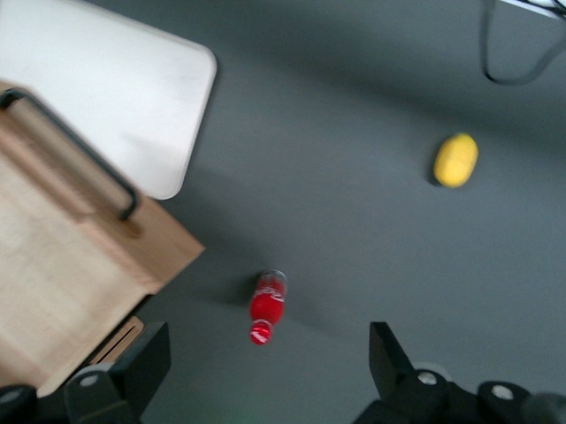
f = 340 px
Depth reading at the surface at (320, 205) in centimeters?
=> From the lens, the surface at (320, 205) is about 60.7cm away.
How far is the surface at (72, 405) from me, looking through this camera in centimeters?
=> The distance from the camera to the surface at (72, 405) is 8.9cm.
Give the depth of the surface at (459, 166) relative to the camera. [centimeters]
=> Relative to the camera, the surface at (459, 166) sits at a depth of 54.1cm.
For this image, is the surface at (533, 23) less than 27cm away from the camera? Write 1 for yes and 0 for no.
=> 0
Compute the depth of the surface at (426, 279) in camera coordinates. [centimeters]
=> The distance between the lens and the surface at (426, 279) is 62.8cm.
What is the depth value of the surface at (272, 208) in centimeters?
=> The scene depth at the surface at (272, 208) is 61.0cm.
